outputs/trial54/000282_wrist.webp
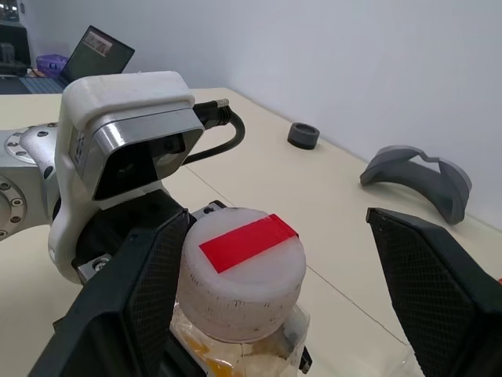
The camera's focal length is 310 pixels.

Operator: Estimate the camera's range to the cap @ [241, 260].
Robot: 3.9 inches
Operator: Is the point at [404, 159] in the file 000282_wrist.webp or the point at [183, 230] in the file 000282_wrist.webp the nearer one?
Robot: the point at [183, 230] in the file 000282_wrist.webp
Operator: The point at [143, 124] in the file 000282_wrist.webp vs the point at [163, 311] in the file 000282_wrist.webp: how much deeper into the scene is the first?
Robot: 1.1 inches
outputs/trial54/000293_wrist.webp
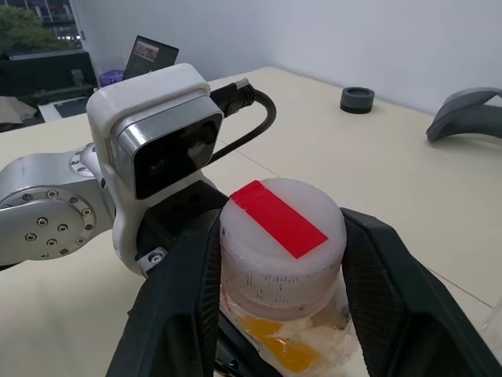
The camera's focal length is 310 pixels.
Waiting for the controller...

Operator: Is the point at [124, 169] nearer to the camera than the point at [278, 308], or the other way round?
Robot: the point at [278, 308]
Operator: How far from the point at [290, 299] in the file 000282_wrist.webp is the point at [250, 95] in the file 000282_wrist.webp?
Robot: 31.7 inches
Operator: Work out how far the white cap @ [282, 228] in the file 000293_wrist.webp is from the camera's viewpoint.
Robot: 3.3 inches
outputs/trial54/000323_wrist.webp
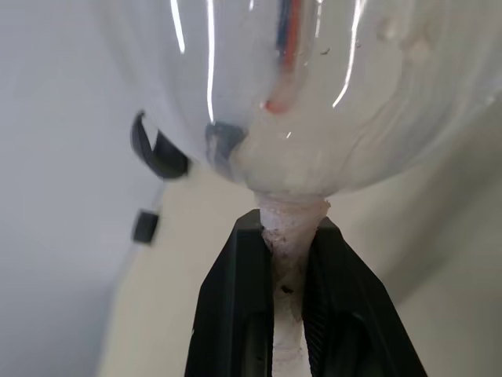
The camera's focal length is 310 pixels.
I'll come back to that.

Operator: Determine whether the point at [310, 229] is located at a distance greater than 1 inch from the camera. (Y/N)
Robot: Y
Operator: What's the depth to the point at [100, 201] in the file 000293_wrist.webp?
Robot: 7.9 inches
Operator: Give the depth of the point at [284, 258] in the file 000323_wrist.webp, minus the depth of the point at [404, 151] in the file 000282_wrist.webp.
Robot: -18.1 inches
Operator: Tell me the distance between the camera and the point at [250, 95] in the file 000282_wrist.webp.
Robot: 33.3 inches
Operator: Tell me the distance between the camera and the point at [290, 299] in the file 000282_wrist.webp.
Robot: 3.8 inches
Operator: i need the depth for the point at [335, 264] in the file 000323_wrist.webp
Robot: 2.6 inches
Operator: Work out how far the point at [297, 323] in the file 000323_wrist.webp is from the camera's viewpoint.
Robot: 3.1 inches
